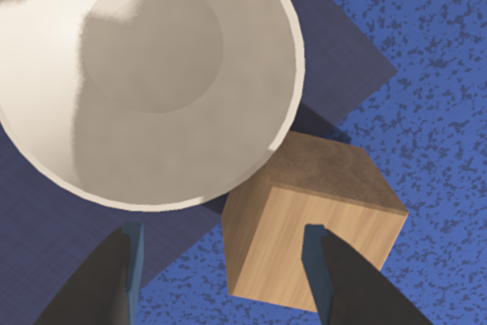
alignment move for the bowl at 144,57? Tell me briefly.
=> About 31 mm to the left and 34 mm up.
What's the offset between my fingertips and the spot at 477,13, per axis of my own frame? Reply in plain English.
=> 118 mm to the right, 52 mm up and 92 mm forward, gripper frame.
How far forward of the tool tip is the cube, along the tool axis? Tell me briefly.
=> About 34 mm.
